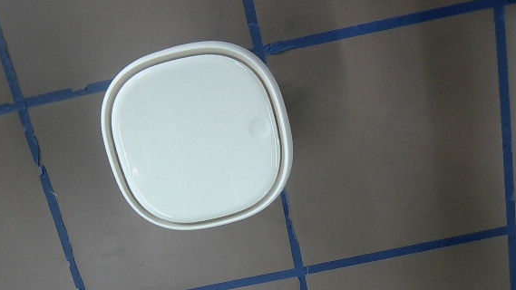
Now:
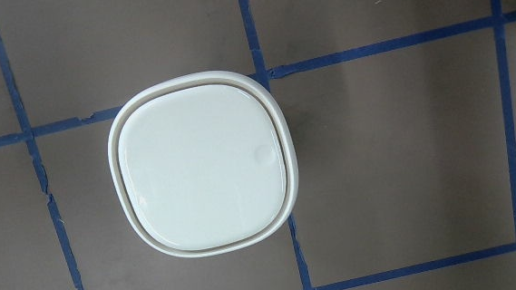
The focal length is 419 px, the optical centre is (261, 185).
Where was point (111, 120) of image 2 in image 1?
[104, 91]
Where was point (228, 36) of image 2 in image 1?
[226, 9]
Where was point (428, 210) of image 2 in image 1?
[421, 192]
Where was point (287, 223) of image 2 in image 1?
[280, 199]
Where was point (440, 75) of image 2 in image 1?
[438, 56]
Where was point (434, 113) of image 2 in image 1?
[431, 94]
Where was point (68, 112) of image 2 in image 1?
[61, 83]
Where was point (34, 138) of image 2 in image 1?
[27, 108]
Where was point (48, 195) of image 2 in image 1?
[40, 167]
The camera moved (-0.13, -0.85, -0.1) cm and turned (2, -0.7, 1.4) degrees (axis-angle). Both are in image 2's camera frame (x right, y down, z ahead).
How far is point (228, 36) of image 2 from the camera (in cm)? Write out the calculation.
Match in image 1: (226, 9)
Lens distortion: small
Corrected for the turn = (226, 9) rotated by (-2, 0.7, -1.4) degrees = (228, 27)
Disparity in y = 27 - 36 = -9 px, too small to triangulate
Depth by eye ≈ 40.6 cm
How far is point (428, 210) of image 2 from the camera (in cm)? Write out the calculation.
Match in image 1: (421, 192)
Lens distortion: small
Corrected for the turn = (421, 192) rotated by (-2, 0.7, -1.4) degrees = (427, 203)
Disparity in y = 203 - 210 = -7 px, too small to triangulate
Depth by eye ≈ 44.6 cm
